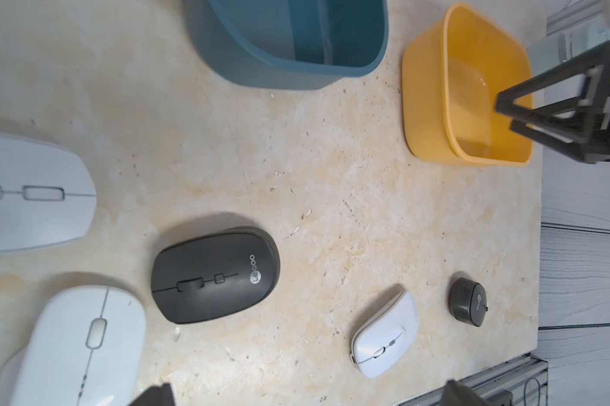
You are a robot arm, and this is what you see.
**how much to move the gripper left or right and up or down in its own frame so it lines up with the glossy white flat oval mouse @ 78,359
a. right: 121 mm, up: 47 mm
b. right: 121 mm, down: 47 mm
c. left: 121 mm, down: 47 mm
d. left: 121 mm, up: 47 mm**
c

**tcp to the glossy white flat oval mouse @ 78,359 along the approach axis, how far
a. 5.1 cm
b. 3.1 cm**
a

